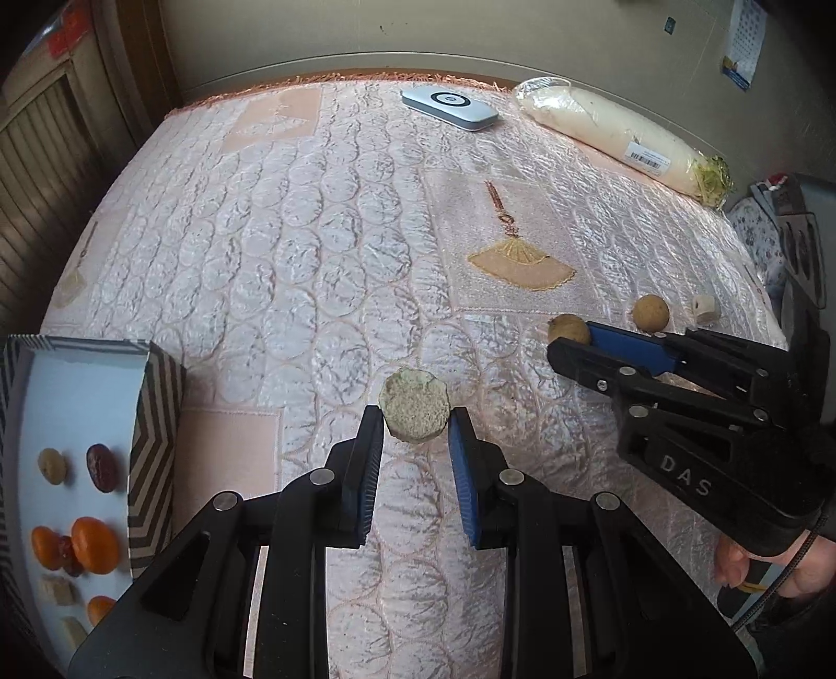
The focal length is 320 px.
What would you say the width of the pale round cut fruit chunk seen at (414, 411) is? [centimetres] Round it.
3
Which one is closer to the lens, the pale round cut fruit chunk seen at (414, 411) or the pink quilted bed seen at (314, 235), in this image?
pale round cut fruit chunk
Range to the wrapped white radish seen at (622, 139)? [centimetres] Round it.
24
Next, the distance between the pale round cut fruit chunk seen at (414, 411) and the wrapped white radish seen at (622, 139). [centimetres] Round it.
36
